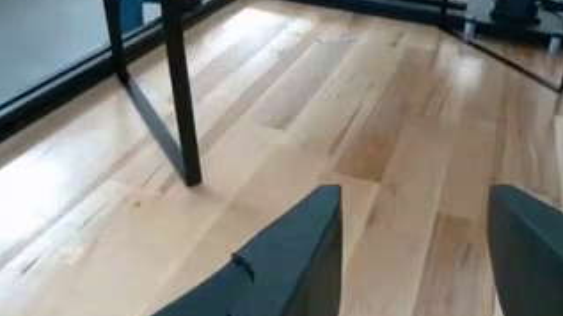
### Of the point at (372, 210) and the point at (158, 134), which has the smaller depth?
The point at (372, 210).

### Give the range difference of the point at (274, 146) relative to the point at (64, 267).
~11.3 cm.

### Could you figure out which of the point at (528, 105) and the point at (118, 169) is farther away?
The point at (528, 105).

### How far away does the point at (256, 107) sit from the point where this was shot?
~51.8 cm.

